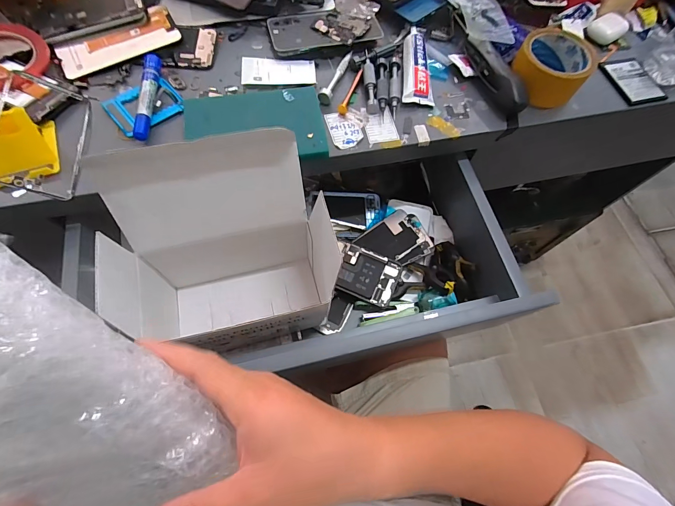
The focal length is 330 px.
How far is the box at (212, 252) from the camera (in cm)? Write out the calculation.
Opposite edges: (95, 241), (337, 241)
True size parallel to the image plane ≈ 27.5 cm
Apparent size = 337 - 95 = 242 px
Depth = focal length × true size / apparent size = 330 × 27.5 / 242 = 37.5 cm
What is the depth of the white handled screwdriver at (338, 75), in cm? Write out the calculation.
Opposite edges: (349, 52), (323, 105)
True size parallel to the image plane ≈ 8.1 cm
Apparent size = √((349 - 323)² + (105 - 52)²) = 59 px
Depth = focal length × true size / apparent size = 330 × 8.1 / 59 = 45.3 cm
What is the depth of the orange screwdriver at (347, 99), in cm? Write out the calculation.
Opposite edges: (362, 70), (338, 113)
True size parallel to the image plane ≈ 6.6 cm
Apparent size = √((362 - 338)² + (113 - 70)²) = 49 px
Depth = focal length × true size / apparent size = 330 × 6.6 / 49 = 44.4 cm
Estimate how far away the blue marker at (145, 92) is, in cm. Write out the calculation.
Opposite edges: (154, 53), (140, 141)
True size parallel to the image plane ≈ 11.1 cm
Apparent size = √((154 - 140)² + (141 - 53)²) = 89 px
Depth = focal length × true size / apparent size = 330 × 11.1 / 89 = 41.2 cm
